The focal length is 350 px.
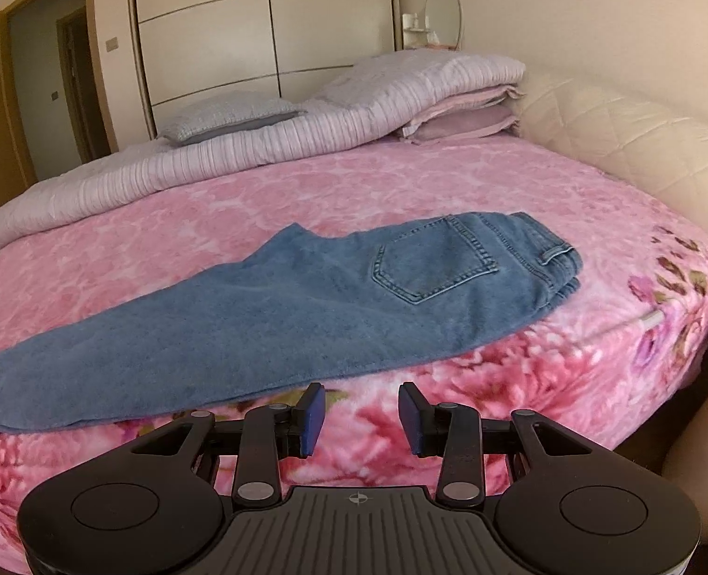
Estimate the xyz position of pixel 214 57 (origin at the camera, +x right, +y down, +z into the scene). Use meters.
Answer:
(-0.921, -1.532, 1.811)

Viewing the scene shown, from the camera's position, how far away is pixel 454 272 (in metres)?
0.366

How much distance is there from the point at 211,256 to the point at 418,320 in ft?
1.196

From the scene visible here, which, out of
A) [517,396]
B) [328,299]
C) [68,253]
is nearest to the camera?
[517,396]

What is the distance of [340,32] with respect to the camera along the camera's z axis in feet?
6.354

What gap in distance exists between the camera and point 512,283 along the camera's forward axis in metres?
0.342

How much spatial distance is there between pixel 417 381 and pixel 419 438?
20.8cm

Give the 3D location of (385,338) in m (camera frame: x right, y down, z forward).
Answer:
(0.029, 0.047, 0.324)

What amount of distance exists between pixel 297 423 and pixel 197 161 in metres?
0.923

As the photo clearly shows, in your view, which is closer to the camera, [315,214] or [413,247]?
[413,247]

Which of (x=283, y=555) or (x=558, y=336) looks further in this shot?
(x=558, y=336)

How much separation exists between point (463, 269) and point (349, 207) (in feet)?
1.123

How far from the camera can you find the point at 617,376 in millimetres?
337

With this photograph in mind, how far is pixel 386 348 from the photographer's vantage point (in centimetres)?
31.3

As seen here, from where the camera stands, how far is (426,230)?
16.85 inches

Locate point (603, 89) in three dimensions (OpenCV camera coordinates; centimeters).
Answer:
(72.0, -59.6, 70.3)

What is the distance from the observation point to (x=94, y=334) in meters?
0.358

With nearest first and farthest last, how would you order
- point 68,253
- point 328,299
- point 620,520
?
1. point 620,520
2. point 328,299
3. point 68,253

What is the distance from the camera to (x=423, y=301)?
0.356 m

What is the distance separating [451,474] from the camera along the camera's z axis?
60 millimetres

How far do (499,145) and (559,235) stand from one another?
61.2cm

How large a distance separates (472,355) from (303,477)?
0.186 meters

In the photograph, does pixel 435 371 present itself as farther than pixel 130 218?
No
